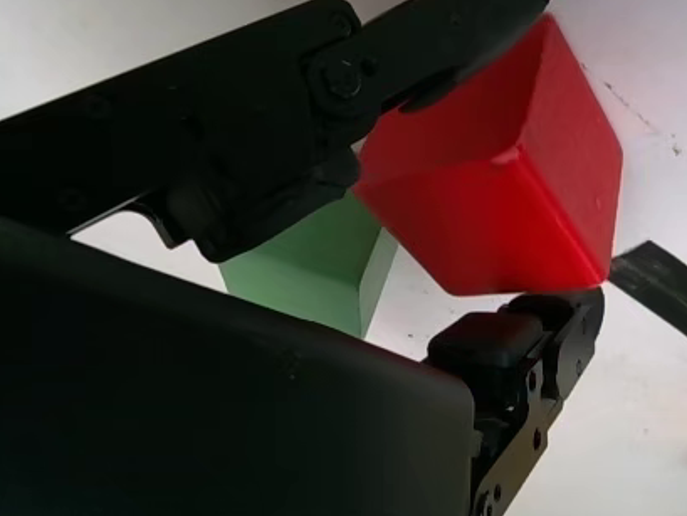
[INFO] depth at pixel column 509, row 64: 14.4 cm
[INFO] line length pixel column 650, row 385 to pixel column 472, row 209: 19.4 cm
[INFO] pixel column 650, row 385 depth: 28.8 cm
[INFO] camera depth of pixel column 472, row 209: 14.4 cm
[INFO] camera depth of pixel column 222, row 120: 8.2 cm
